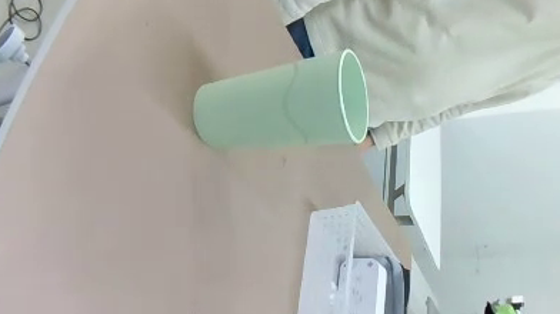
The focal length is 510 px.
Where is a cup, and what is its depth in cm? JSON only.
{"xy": [280, 102], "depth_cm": 45.6}
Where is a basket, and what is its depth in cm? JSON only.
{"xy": [322, 260], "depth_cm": 72.1}
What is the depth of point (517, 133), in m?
2.490
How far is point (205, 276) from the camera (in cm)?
50.3
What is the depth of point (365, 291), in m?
0.818
